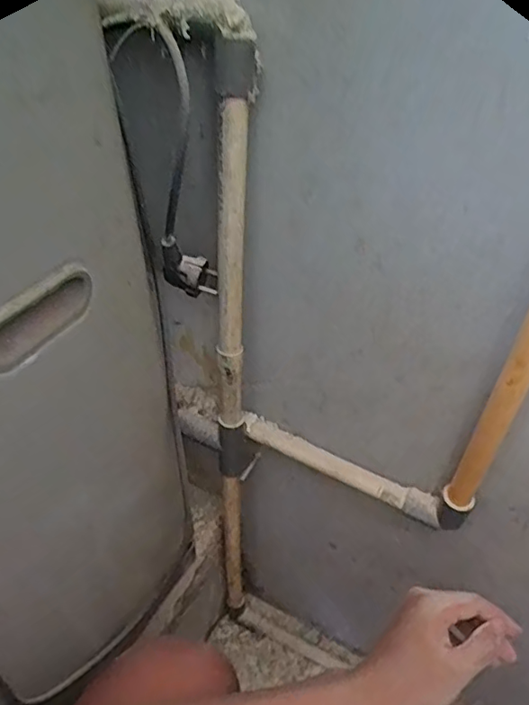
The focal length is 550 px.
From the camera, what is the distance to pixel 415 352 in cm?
46.5

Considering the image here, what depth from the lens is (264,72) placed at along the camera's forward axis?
384mm

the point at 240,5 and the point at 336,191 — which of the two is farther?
the point at 336,191

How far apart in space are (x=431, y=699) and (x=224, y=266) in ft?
1.23

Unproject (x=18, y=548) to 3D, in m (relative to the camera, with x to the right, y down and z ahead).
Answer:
(-0.180, 0.143, 0.400)

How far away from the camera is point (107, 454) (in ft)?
1.53

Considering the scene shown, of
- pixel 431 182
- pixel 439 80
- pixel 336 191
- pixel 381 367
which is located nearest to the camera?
pixel 439 80

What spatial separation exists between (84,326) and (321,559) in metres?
0.52

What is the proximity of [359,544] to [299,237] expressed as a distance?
16.92 inches

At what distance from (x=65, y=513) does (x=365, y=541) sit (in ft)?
1.32

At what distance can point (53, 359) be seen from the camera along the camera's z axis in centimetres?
36.4

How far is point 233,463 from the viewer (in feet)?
2.09

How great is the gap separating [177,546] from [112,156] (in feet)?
1.35

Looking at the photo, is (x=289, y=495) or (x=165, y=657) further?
(x=289, y=495)

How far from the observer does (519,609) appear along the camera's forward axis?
0.58 m

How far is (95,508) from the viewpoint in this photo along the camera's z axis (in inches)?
18.27

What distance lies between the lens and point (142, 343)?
1.494ft

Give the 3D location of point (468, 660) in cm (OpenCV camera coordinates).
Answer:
(15.8, 23.9, 42.4)

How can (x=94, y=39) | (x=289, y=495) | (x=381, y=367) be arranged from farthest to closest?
(x=289, y=495) → (x=381, y=367) → (x=94, y=39)

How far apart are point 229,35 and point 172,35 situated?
0.04 metres

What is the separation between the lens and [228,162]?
1.316 feet

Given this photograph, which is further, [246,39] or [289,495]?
[289,495]

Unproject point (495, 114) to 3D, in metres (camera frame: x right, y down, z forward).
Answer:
(0.139, -0.143, 0.329)
